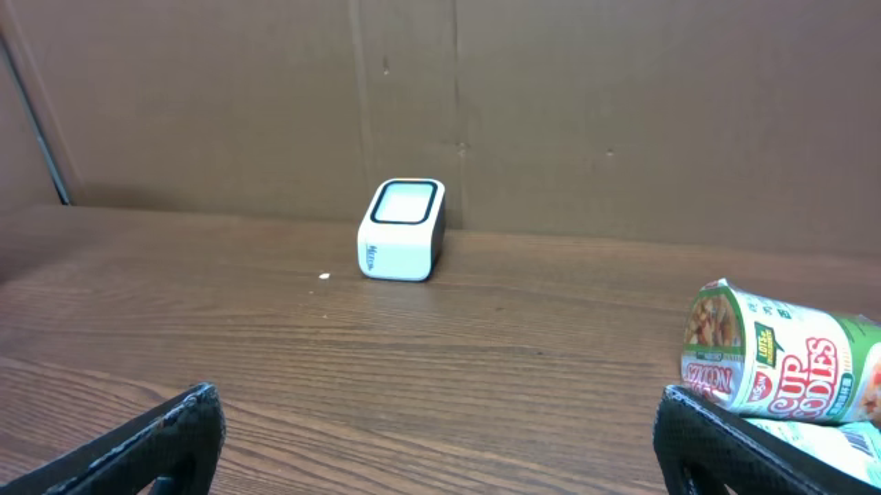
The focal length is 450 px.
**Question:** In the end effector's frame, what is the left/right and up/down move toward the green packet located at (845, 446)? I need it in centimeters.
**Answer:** 23.6 centimeters to the right, 14.1 centimeters down.

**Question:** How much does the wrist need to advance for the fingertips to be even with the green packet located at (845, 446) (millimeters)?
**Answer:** About 115 millimeters.

